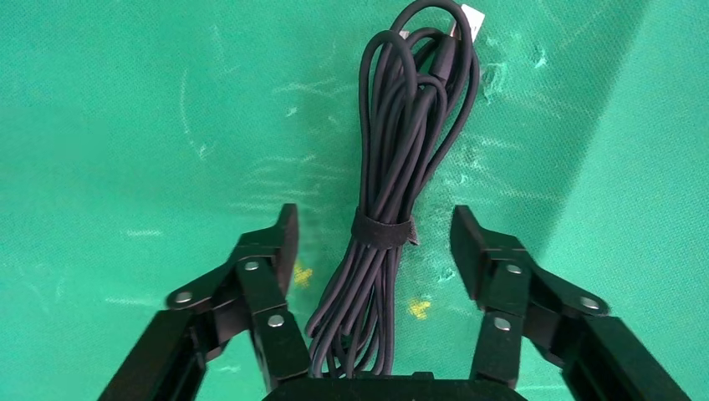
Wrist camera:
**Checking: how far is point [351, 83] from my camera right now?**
18.5 cm

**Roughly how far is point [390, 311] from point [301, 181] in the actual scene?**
8.5 cm

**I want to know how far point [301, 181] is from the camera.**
20.2 cm

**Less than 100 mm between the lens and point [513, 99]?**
Nope

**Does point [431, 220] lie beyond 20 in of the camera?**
Nope

